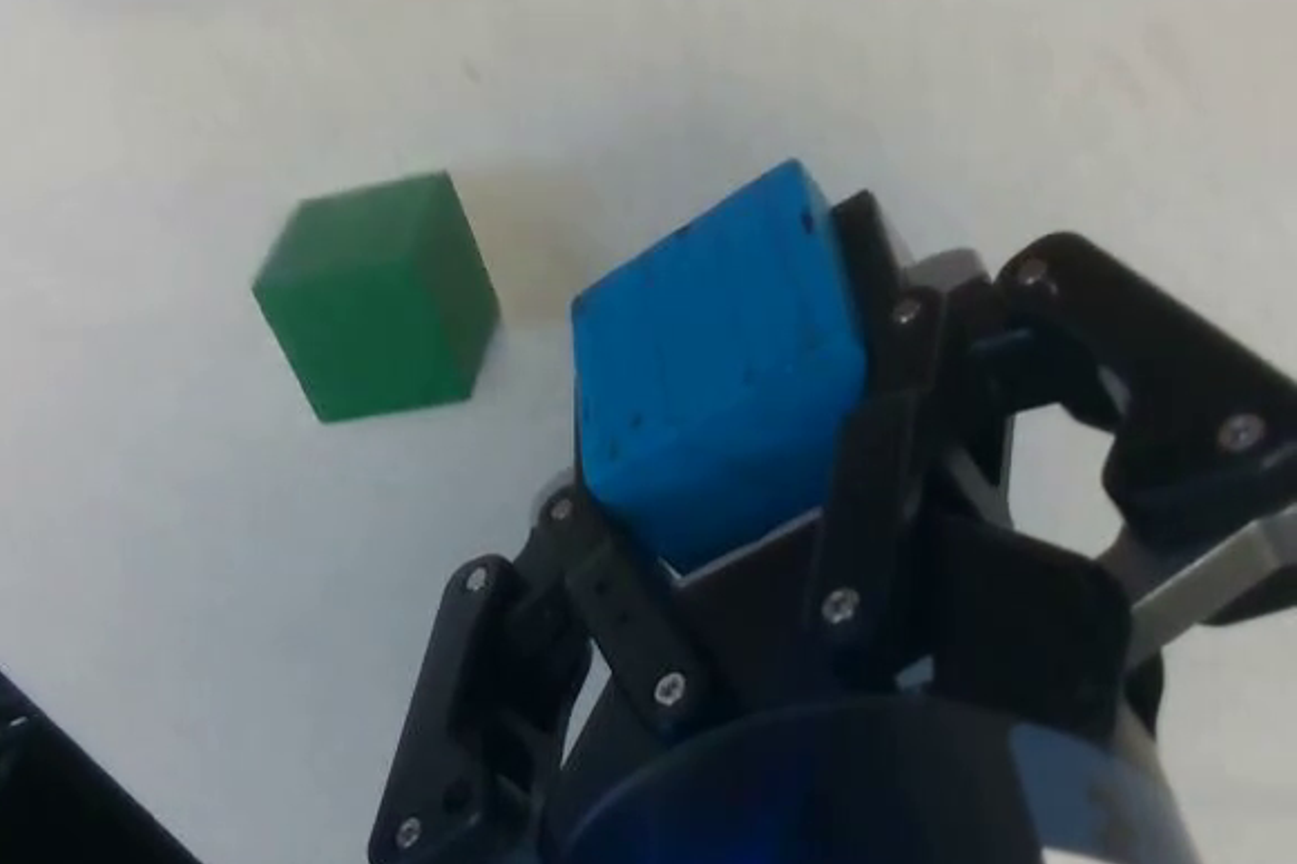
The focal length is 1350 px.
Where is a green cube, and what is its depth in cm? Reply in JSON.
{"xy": [376, 300], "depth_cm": 37.1}
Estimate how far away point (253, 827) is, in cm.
64.7
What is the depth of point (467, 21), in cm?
37.0
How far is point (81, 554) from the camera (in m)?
0.537
